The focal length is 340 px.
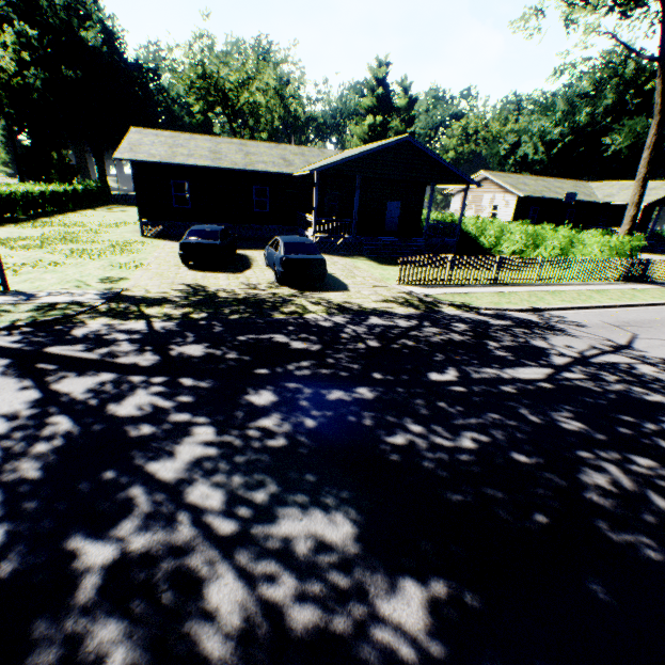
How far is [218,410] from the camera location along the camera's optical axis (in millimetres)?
5570

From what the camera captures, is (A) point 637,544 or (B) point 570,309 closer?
(A) point 637,544

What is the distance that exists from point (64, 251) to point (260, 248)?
9.75 meters

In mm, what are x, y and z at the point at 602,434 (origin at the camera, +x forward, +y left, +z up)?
(5669, -4458, -1687)

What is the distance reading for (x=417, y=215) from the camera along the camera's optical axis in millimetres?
26951

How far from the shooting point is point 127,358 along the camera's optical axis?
6964 millimetres

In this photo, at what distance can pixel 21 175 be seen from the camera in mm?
57529

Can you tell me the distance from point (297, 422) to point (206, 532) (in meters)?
2.08

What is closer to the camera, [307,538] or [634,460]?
[307,538]

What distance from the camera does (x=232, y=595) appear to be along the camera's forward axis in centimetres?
310

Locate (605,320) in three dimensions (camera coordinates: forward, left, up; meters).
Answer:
(11.72, -9.36, 0.41)

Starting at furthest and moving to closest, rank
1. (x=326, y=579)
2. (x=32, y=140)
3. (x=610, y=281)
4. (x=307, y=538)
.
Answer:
(x=32, y=140)
(x=610, y=281)
(x=307, y=538)
(x=326, y=579)

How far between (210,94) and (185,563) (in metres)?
60.6

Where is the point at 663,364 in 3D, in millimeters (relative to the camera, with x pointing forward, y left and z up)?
(8525, -8232, -789)

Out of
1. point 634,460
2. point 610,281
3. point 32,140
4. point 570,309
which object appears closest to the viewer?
point 634,460

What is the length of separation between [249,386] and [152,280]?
341 inches

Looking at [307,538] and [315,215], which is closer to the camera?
[307,538]

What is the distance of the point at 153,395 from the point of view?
5.82 m

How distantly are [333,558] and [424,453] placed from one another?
2076 mm

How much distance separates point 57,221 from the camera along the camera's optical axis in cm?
2641

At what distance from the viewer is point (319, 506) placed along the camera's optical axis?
13.2 feet

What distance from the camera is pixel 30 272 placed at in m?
12.5

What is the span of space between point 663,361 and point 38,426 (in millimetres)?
13218
